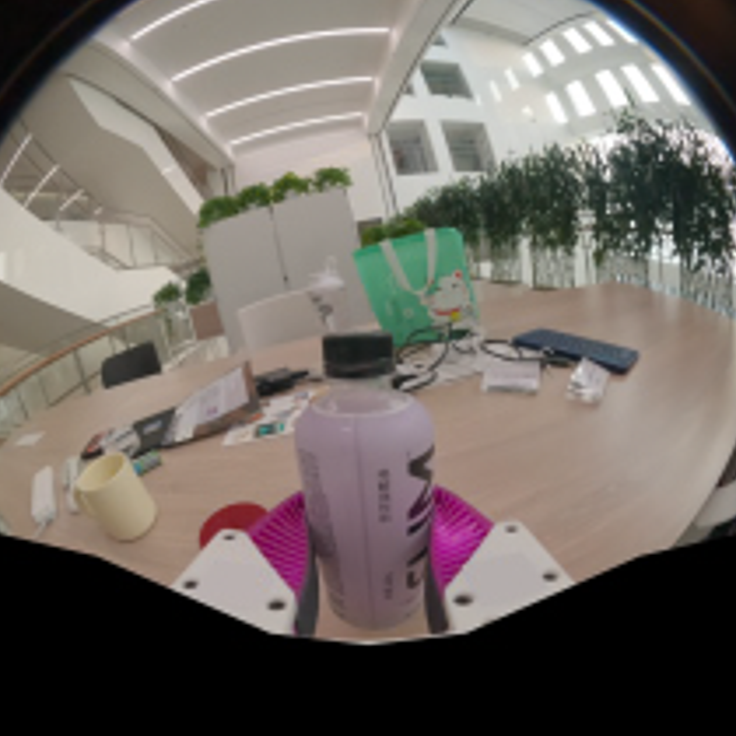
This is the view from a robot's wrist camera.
- more distant: the capped bottle @ (359, 485) or the tabletop @ (625, 432): The tabletop
- direct distance point (134, 401)–the capped bottle @ (359, 485): 102.3 centimeters
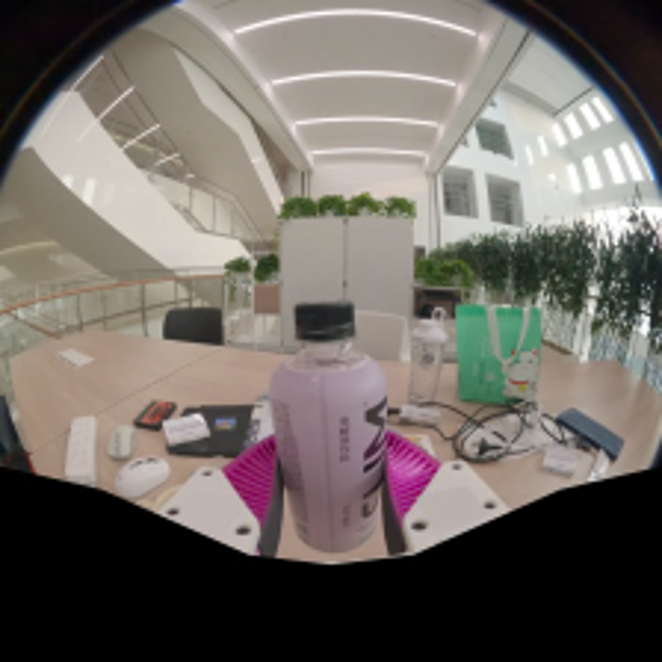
- more distant: point (456, 255) or the green cup @ (480, 353): Point (456, 255)
- direct distance point (146, 356)–the tabletop @ (119, 379): 30.1 centimeters
